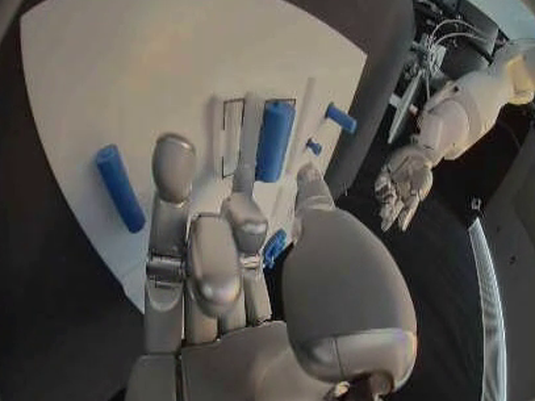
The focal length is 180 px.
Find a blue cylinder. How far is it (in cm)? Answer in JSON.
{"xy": [279, 116], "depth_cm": 13.4}
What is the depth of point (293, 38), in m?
0.13
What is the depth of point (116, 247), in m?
0.11
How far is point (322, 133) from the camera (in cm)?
25.8
